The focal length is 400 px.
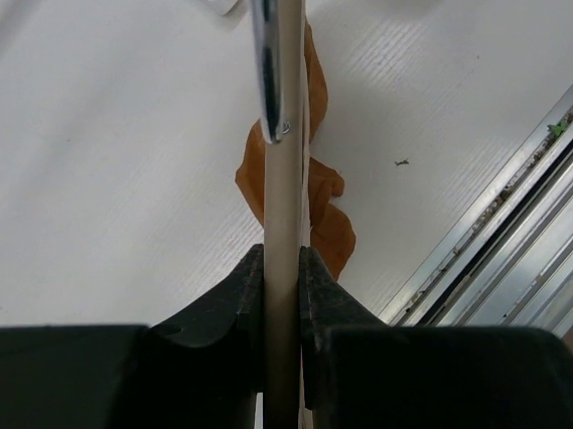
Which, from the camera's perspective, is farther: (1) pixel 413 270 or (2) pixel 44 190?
(2) pixel 44 190

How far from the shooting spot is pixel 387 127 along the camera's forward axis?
351mm

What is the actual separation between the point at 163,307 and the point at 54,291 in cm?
11.4

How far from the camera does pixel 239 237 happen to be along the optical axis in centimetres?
37.0

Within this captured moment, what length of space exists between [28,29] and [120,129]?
0.464ft

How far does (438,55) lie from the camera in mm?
344

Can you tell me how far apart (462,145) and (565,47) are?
0.121m

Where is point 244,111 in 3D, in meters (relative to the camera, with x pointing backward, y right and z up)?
(-0.369, -0.039, 0.097)

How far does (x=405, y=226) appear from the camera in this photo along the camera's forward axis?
0.349m

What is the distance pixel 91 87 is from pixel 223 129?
0.462 feet

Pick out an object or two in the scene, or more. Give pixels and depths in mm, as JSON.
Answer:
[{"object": "orange cloth", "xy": [326, 198], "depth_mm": 343}]

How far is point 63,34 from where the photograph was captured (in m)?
0.393

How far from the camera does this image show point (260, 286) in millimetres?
106

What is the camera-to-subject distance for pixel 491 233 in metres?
0.345

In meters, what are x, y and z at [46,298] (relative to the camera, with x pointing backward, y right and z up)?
(-0.397, -0.237, -0.083)

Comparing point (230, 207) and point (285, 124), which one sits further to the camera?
point (230, 207)

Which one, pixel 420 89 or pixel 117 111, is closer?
pixel 420 89

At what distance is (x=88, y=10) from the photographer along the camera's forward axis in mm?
389
